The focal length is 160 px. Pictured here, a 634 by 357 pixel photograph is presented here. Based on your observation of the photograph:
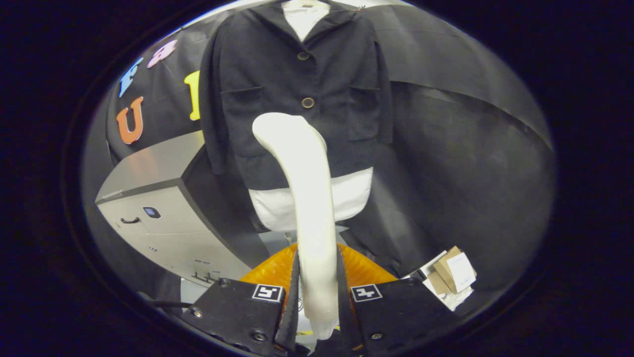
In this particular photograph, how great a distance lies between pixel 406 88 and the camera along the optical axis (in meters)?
0.455

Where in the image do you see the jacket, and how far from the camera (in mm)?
[297,84], 253 mm

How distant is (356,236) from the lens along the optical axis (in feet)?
4.121

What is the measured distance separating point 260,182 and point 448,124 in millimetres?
629

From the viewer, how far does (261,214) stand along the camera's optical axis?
409mm

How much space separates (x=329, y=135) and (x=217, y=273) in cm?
74.4

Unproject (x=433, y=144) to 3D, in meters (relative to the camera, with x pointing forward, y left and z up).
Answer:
(0.489, -0.435, 0.166)

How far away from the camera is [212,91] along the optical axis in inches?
8.76

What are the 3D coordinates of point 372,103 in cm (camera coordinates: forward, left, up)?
(32.1, -12.0, 21.2)

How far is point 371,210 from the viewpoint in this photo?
103.8cm

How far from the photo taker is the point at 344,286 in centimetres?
7.2

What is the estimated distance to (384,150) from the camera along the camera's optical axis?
766mm

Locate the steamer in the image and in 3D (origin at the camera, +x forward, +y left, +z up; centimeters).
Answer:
(309, 198), at (11.8, 0.9, -1.5)

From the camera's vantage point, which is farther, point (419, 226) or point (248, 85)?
point (419, 226)

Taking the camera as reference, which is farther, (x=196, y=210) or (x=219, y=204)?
(x=219, y=204)

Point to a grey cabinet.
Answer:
(158,213)

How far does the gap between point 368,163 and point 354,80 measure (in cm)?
24.4

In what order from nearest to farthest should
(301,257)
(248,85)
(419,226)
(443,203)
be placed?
(301,257) → (248,85) → (443,203) → (419,226)

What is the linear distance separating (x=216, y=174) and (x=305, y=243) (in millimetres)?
379

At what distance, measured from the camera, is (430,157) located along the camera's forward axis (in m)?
0.533

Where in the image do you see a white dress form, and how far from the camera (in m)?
(351,196), 0.431 m
